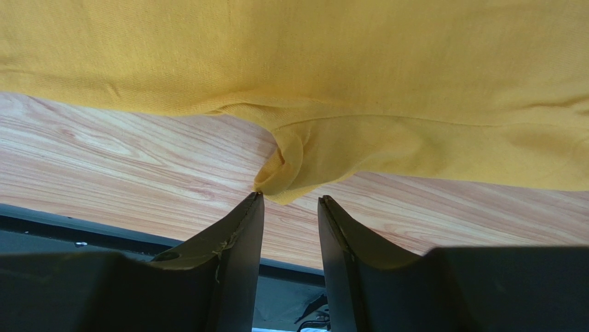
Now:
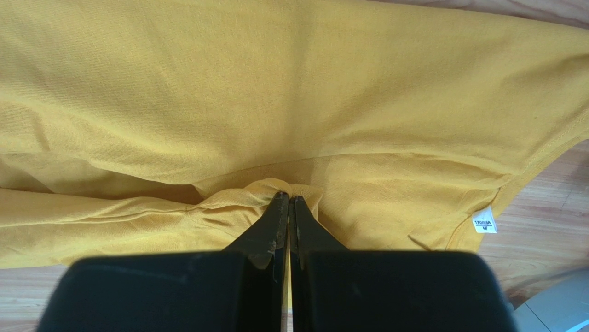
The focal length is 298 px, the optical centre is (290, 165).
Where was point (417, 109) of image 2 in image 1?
out of view
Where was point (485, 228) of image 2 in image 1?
out of view
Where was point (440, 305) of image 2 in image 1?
on the gripper
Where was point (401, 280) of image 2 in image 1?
on the gripper
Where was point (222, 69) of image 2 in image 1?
out of view
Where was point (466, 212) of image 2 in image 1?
out of view
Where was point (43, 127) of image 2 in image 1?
out of view
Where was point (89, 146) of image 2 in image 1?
out of view
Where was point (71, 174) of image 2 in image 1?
out of view
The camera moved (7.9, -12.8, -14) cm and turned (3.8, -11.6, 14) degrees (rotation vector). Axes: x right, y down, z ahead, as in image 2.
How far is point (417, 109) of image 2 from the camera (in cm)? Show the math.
In image 1: out of view, so can't triangulate
Depth by eye: about 16.1 cm
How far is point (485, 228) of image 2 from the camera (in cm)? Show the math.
In image 1: out of view, so can't triangulate
Depth by eye: about 21.2 cm
